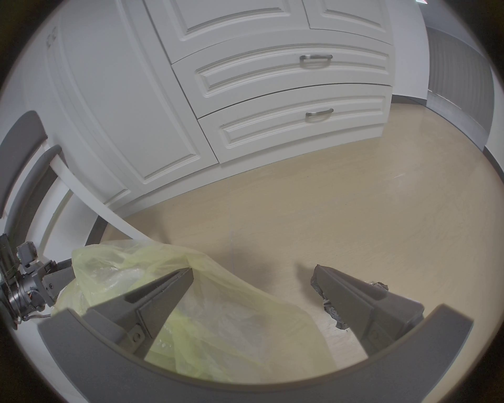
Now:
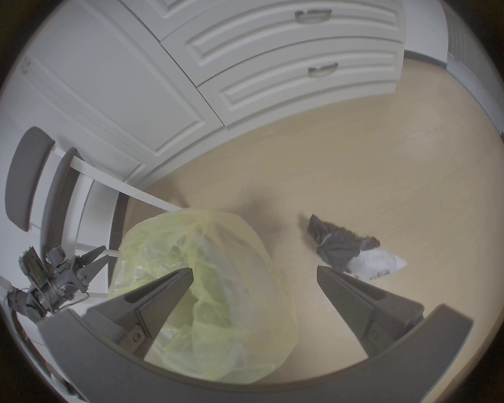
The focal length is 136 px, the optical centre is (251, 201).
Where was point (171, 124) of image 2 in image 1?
[165, 153]
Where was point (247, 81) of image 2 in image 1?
[247, 121]
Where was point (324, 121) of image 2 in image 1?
[318, 165]
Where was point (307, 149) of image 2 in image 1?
[302, 193]
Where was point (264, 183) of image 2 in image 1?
[257, 226]
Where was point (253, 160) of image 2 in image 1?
[245, 202]
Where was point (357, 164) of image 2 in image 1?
[354, 207]
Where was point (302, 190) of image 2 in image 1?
[298, 235]
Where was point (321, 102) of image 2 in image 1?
[315, 148]
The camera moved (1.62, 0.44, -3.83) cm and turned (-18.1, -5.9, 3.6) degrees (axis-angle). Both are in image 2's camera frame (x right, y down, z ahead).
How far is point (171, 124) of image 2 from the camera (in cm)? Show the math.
Same point in image 1: (165, 153)
Lens distortion: too large to triangulate
Depth ≈ 42.6 cm
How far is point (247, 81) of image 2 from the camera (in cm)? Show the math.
Same point in image 1: (247, 121)
Lens distortion: too large to triangulate
Depth ≈ 33.7 cm
